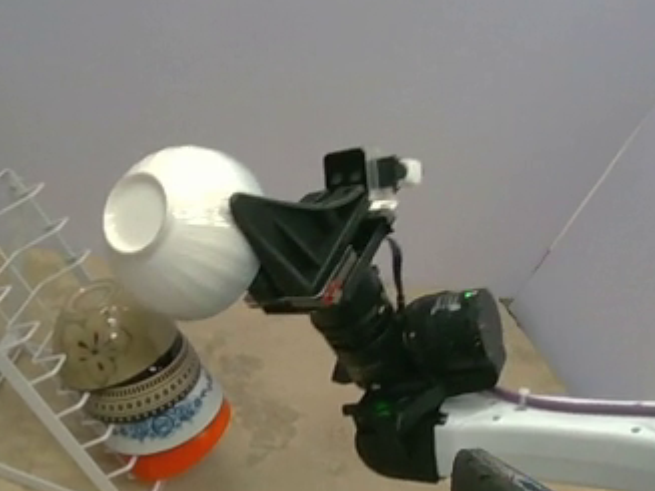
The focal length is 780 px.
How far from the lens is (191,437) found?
662 millimetres

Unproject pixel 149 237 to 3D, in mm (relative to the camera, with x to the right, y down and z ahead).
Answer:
(-110, -4, 476)

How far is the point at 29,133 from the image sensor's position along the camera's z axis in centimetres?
86.1

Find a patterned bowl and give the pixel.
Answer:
(153, 399)

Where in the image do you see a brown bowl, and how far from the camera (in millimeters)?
(99, 335), 624 millimeters

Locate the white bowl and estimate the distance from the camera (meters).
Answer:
[183, 229], 0.475 meters

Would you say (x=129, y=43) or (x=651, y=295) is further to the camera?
(x=651, y=295)

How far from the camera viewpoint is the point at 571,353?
4.083ft

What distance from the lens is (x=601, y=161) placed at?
123.2cm

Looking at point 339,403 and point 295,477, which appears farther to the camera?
point 339,403

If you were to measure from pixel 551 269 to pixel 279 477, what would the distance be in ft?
2.26

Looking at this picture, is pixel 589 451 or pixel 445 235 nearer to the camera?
pixel 589 451

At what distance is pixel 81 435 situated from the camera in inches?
28.98

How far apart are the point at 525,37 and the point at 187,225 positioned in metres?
0.69

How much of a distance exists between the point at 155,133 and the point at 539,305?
28.28 inches

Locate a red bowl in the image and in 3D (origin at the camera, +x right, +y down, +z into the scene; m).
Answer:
(193, 447), at (-0.118, 0.178, 0.666)

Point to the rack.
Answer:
(3,349)

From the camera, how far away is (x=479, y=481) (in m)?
0.13

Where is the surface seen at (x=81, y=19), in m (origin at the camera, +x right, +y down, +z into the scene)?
(-0.254, -0.231, 0.810)

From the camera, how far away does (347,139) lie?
40.60 inches

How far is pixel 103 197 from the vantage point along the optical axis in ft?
3.10

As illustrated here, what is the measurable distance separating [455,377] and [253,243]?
182 millimetres
